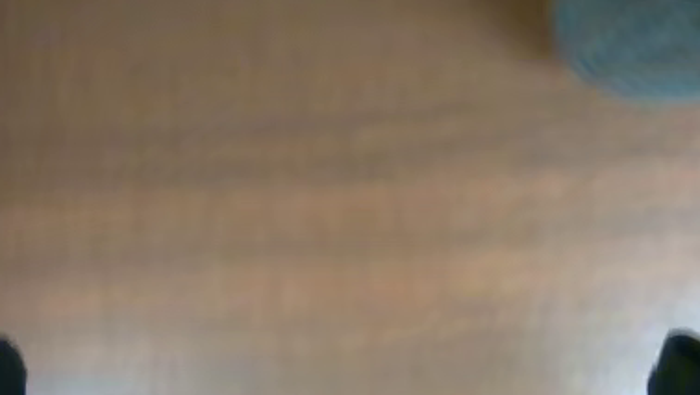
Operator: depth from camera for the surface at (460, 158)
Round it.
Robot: The camera is 38cm from the surface at (460, 158).
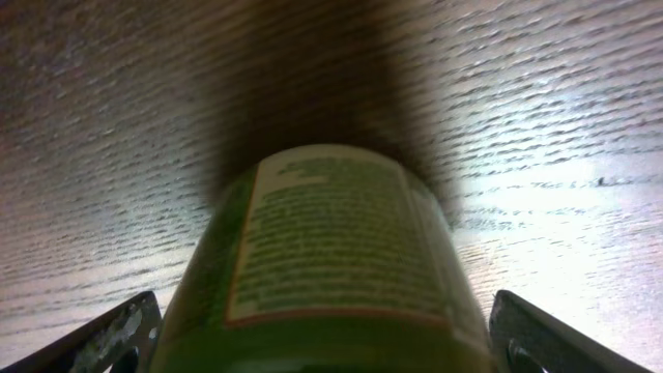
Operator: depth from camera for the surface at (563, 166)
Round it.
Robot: The camera is 9cm from the surface at (563, 166).
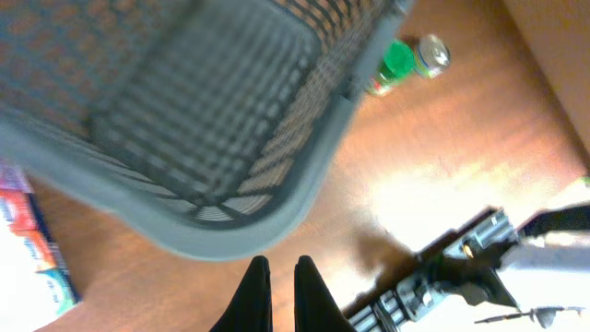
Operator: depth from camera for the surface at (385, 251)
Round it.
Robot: The camera is 52cm from the surface at (385, 251).
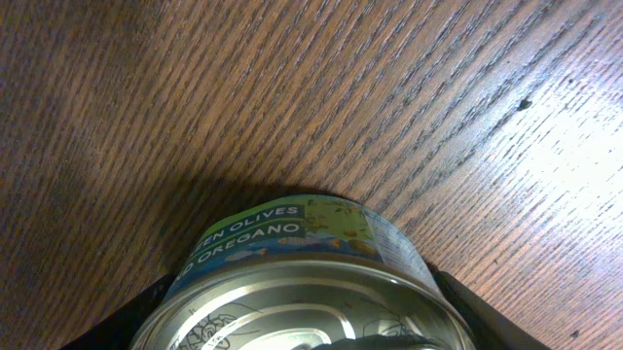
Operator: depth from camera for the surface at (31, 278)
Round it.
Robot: The camera is 10cm from the surface at (31, 278).
